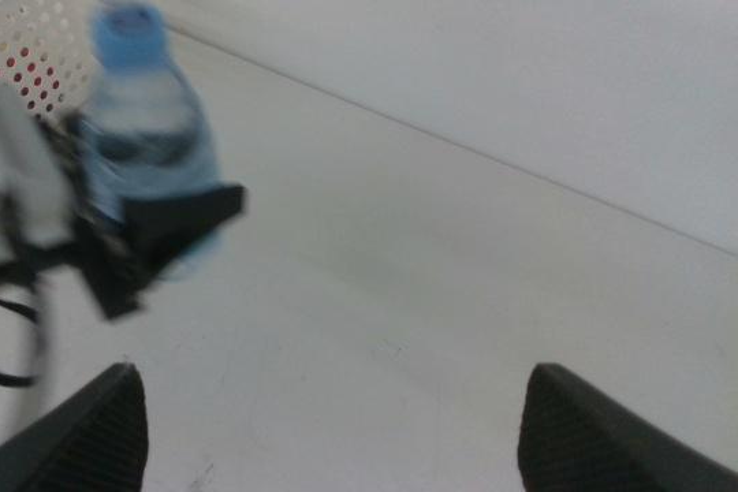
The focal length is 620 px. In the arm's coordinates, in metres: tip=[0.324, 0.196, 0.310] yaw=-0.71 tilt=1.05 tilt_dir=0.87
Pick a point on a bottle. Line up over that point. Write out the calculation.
Bottle: at (146, 137)
Going straight down, the gripper lands: below the picture
Gap right in the picture ≈ -0.079 m
Gap up in the picture ≈ 0.172 m
Picture right, in the arm's axes = (cos(yaw), sin(yaw)) = (cos(-0.71), sin(-0.71)) = (0.758, -0.652)
Picture up, in the arm's axes = (-sin(yaw), cos(yaw)) = (0.652, 0.758)
Move = gap right × picture right + gap up × picture up = -0.079 × (0.758, -0.652) + 0.172 × (0.652, 0.758) = (0.052, 0.182) m
Target = tip + move = (0.324, 0.196) + (0.052, 0.182) = (0.376, 0.378) m
Distance to move = √(0.052² + 0.182²) = 0.189 m
Lined up before the move (within 0.02 m)? 0.189 ≥ 0.02, so no
